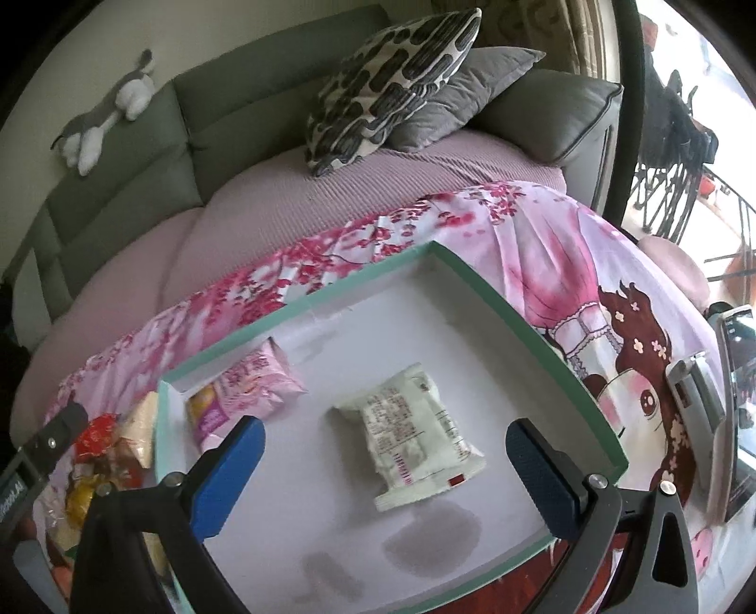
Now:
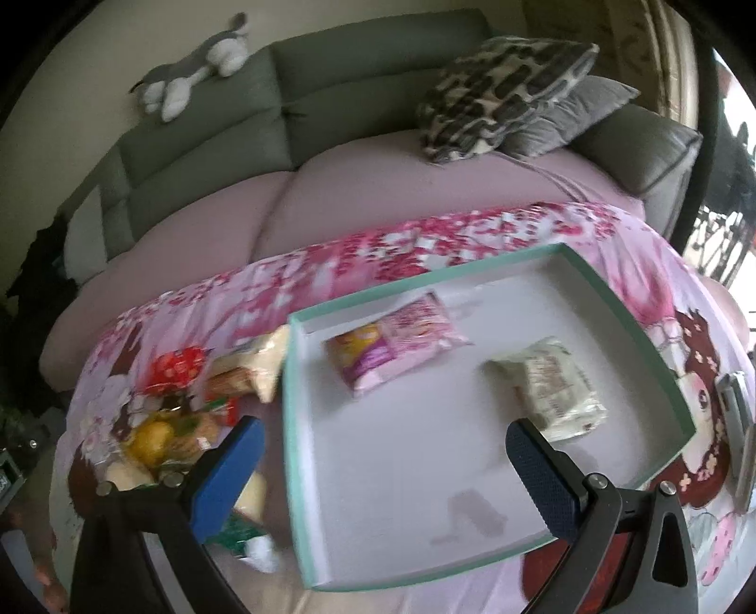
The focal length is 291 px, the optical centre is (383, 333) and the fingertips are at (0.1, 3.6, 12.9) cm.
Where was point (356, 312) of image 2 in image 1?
[215, 366]
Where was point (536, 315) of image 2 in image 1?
[403, 337]
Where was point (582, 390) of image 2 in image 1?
[439, 437]
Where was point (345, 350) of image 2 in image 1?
[193, 413]
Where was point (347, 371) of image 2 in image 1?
[196, 436]
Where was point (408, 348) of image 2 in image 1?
[238, 408]
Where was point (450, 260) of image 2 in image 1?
[309, 288]
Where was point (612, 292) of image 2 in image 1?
[497, 290]
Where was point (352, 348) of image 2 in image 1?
[195, 411]
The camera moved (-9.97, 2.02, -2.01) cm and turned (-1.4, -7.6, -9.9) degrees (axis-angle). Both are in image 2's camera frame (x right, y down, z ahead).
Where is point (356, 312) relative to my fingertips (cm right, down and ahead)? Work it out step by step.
Same point in image 1: (215, 366)
Lens distortion: too large to triangulate
Estimated depth ≈ 27.7 cm
Right of the camera = (x - centre x) * depth / focal length = (356 - 383) * 27.7 / 291 = -2.6 cm
Down from the camera = (y - centre y) * depth / focal length = (312 - 333) * 27.7 / 291 = -2.0 cm
From the fingertips = (right, down, depth) - fingertips = (-2.6, -2.0, 27.7) - (0.1, 3.6, 12.9) = (-2.7, -5.6, 14.8) cm
Would the fingertips close on that exact spot? no
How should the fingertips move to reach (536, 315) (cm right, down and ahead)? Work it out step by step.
Same point in image 1: (403, 337)
Lens distortion: too large to triangulate
Estimated depth ≈ 24.1 cm
Right of the camera ≈ 14.1 cm
Down from the camera ≈ -1.7 cm
From the fingertips = (right, down, depth) - fingertips = (14.1, -1.7, 24.1) - (0.1, 3.6, 12.9) = (14.0, -5.3, 11.2) cm
Would the fingertips close on that exact spot? no
